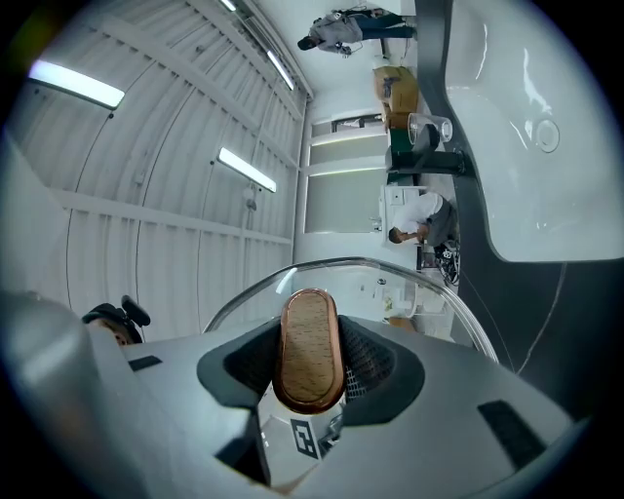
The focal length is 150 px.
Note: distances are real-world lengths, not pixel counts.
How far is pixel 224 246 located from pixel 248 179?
3.885ft

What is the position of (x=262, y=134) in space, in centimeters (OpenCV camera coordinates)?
(-90.6, -204.7, 226.0)

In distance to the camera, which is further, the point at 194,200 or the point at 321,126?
the point at 321,126

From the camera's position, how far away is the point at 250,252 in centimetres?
240.8

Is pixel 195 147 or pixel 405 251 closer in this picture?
pixel 195 147

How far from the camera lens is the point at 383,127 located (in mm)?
2760

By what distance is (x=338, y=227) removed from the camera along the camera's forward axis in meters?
3.119

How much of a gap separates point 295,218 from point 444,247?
2.967 m

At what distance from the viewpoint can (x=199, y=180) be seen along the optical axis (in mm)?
1501

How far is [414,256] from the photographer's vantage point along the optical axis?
2.379 meters

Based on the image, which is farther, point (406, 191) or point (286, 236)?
point (286, 236)

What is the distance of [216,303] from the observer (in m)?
1.787

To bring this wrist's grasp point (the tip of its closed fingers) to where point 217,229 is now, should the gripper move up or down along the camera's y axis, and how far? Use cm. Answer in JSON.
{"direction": "up", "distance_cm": 26.4}

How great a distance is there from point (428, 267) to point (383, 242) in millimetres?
950

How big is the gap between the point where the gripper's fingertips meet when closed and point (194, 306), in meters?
2.122

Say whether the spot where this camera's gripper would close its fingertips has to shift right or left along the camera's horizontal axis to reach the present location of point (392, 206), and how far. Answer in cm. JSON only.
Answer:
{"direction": "right", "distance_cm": 134.4}

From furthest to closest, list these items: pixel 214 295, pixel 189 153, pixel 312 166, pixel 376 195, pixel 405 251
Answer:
pixel 312 166 > pixel 376 195 > pixel 405 251 > pixel 214 295 > pixel 189 153

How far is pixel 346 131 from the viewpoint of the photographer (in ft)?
10.354

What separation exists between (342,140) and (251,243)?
339.4 cm

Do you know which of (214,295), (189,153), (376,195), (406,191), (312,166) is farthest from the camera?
(312,166)

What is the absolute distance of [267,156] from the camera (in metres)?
2.674

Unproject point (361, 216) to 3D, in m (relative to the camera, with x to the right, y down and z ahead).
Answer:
(1.030, -0.609, 2.956)

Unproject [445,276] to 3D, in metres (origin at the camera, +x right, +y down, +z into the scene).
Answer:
(1.449, 0.331, 1.263)

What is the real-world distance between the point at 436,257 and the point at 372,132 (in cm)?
325.2

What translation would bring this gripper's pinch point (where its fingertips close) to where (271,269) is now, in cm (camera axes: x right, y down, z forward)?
(-82.7, 43.4, 284.7)

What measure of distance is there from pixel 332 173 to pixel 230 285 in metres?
3.225

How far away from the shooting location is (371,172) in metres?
2.982
